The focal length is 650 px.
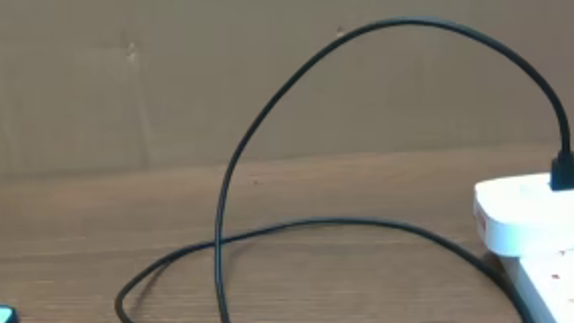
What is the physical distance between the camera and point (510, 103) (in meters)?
0.619

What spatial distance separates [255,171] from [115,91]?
0.157 m

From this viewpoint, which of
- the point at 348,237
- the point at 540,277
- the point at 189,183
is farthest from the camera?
the point at 189,183

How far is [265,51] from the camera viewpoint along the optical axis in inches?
23.80

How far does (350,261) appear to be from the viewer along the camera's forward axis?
46.7 cm

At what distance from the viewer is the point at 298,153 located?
2.101 ft

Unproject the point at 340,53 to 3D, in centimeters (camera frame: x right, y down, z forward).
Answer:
(4.5, -9.6, 60.4)

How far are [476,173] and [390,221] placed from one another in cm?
11.2

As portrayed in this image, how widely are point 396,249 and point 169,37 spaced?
285 millimetres

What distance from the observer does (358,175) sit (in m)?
0.594

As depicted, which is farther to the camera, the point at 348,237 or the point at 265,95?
the point at 265,95

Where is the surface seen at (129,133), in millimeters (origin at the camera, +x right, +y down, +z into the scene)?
(-157, -28, 636)

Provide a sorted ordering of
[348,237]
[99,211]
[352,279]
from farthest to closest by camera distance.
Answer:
[99,211], [348,237], [352,279]

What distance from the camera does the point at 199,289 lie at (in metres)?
0.447

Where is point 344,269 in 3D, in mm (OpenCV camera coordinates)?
(37, 75, 457)

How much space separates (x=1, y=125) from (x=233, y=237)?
30.1 cm

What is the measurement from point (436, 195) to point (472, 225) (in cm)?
5.3

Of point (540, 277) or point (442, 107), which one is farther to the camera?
point (442, 107)

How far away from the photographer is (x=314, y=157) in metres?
0.635

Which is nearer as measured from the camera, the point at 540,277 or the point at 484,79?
the point at 540,277

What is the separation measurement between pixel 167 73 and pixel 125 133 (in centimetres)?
7.6

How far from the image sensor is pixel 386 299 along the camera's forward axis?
1.386 ft

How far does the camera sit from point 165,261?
477mm
